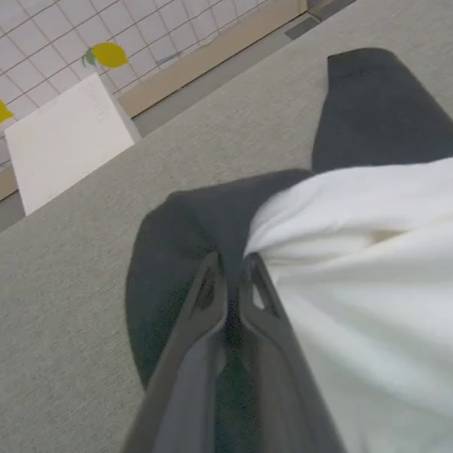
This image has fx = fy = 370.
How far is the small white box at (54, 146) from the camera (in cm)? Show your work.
Physical size: about 23.3 cm
Opposite edges: (15, 173), (118, 104)
Apparent size = sqrt((118 - 15)^2 + (173 - 104)^2) = 124 px
Distance = focal length * physical size / apparent size = 370 * 23.3 / 124 = 69.5 cm
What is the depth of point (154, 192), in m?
0.285
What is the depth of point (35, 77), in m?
0.700
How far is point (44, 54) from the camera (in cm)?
67.5
